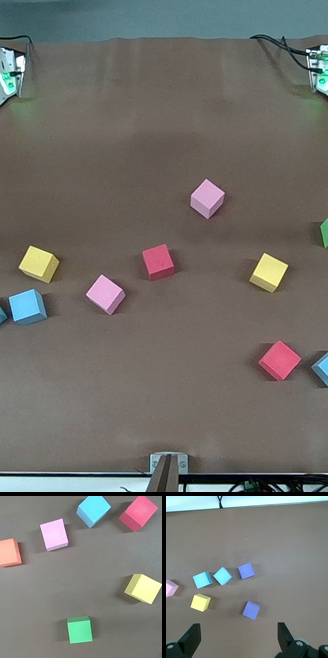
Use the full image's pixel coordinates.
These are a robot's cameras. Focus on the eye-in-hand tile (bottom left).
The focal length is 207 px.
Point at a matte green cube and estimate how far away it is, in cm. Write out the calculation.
Pixel: (79, 629)
Opposite edges: (68, 631), (91, 628)
Size in pixels = √((91 − 68)² + (631 − 628)²) = 23 px
Physical size ≈ 6.3 cm
Depth = focal length × physical size / size in pixels = 207 × 6.3 / 23 = 56.7 cm
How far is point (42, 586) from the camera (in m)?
0.614
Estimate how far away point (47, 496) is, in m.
0.583
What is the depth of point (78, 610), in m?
0.620
